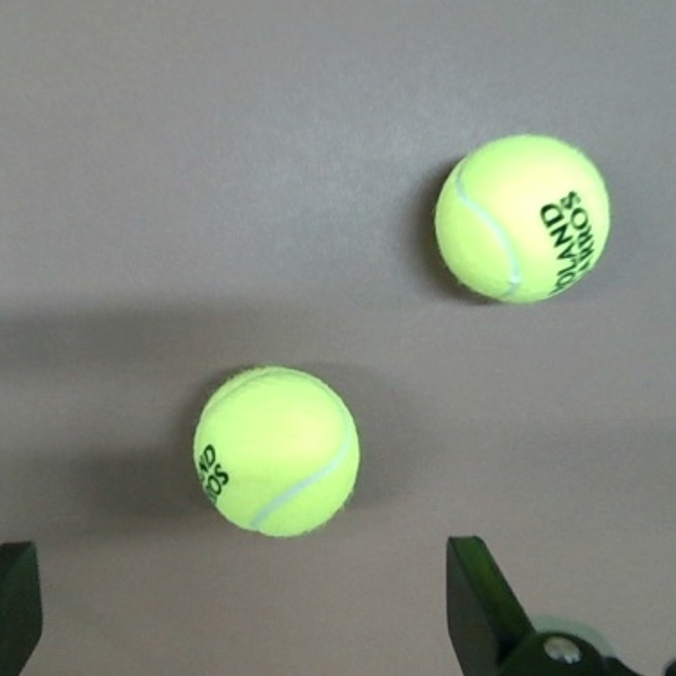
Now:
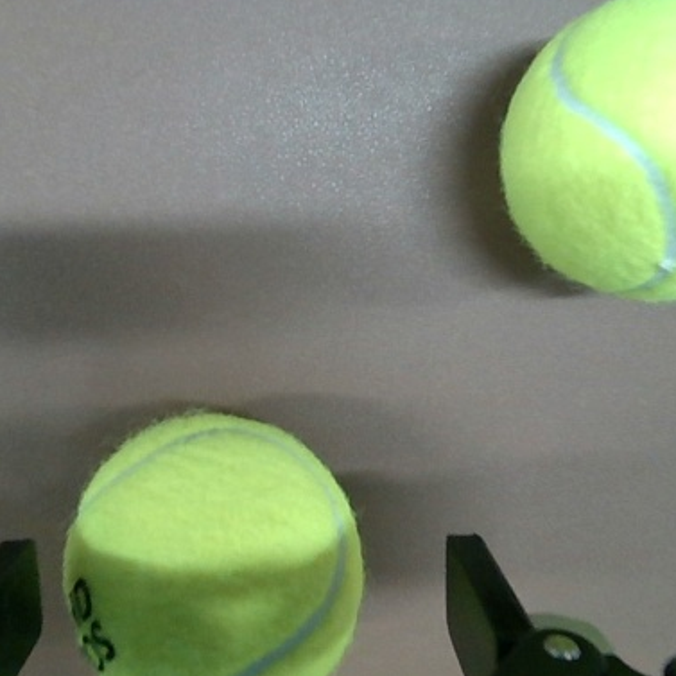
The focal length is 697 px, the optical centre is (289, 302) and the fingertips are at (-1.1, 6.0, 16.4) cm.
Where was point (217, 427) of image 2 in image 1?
[278, 370]
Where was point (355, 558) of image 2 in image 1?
[352, 440]
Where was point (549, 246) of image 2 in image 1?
[459, 271]
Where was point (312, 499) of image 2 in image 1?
[330, 405]
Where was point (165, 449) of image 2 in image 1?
[251, 380]
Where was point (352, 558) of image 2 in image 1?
[350, 438]
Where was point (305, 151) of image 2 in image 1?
[328, 219]
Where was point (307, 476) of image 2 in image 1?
[328, 396]
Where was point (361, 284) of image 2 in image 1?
[361, 297]
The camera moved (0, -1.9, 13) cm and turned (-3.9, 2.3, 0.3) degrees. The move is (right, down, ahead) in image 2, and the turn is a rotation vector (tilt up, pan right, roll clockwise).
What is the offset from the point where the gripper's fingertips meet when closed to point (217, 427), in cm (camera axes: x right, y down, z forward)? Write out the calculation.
Same point in image 1: (278, 370)
Lens distortion: small
With the camera's turn undone = (278, 370) rotated by (3.9, -2.3, -0.3) degrees = (250, 323)
Disparity in y = 323 − 427 = -104 px
Pixels from centre = 323 − 302 = 21 px
Depth = (focal length × move down − pixels from centre × move ahead) / disparity = (697 × (-1.9) − 21 × 13) / (-104) = (-1324.3 − 273) / (-104) = -1597.3 / (-104) = 15.4 cm
Right of the camera = (x − centre x) × depth / focal length = (217 − 289) × 15.4 / 697 = -1.6 cm
Down from the camera = (y − centre y) × depth / focal length = (427 − 302) × 15.4 / 697 = 2.8 cm
Offset = (right, down, depth) − fingertips = (-1.6, 2.8, 15.4) − (-1.1, 6.0, 16.4) = (-0.5, -3.2, -1.0) cm
Between the fingers? no
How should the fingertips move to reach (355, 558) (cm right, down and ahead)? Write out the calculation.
Same point in image 1: (352, 440)
Lens distortion: small
With the camera's turn undone = (352, 440) rotated by (3.9, -2.3, -0.3) degrees = (324, 391)
Disparity in y = 391 − 558 = -167 px
Pixels from centre = 391 − 302 = 89 px
Depth = (focal length × move down − pixels from centre × move ahead) / disparity = (697 × (-1.9) − 89 × 13) / (-167) = (-1324.3 − 1157) / (-167) = -2481.3 / (-167) = 14.9 cm
Right of the camera = (x − centre x) × depth / focal length = (355 − 289) × 14.9 / 697 = 1.4 cm
Down from the camera = (y − centre y) × depth / focal length = (558 − 302) × 14.9 / 697 = 5.5 cm
Offset = (right, down, depth) − fingertips = (1.4, 5.5, 14.9) − (-1.1, 6.0, 16.4) = (2.5, -0.5, -1.5) cm
Between the fingers? maybe
